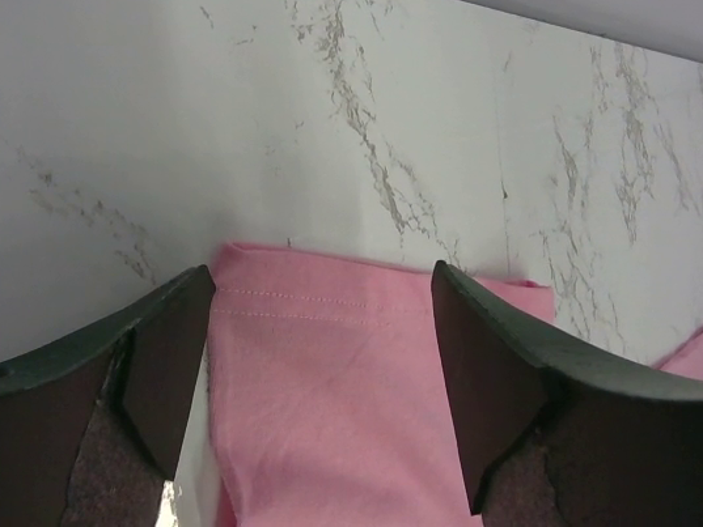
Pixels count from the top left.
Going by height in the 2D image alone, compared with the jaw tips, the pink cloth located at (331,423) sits lower.
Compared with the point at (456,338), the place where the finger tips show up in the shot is higher.
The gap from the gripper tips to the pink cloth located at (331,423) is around 6.6cm.
